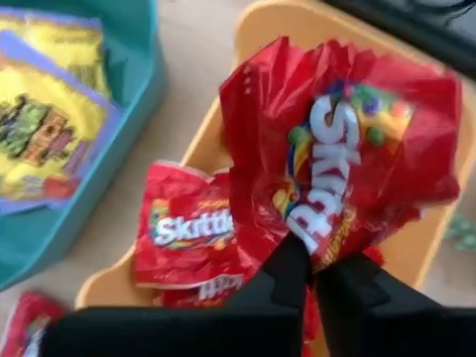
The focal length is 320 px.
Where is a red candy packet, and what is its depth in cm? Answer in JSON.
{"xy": [341, 114], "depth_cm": 7.6}
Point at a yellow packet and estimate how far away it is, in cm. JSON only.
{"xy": [35, 115], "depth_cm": 18.8}
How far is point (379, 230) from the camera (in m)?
0.080
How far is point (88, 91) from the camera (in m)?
0.201
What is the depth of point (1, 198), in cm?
20.9
